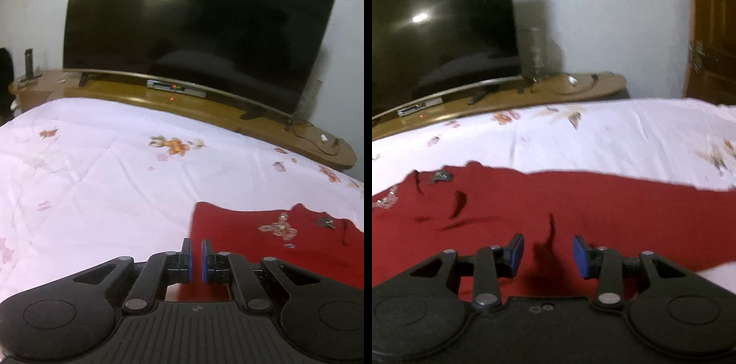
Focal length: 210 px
the red knit garment at (254,252) camera depth (cm)	21.9
farthest of the wooden TV stand at (225,111) and the dark neck label at (325,222)	wooden TV stand
depth order the large dark television at (192,42) vs the bed cover at (85,182) - farther	large dark television
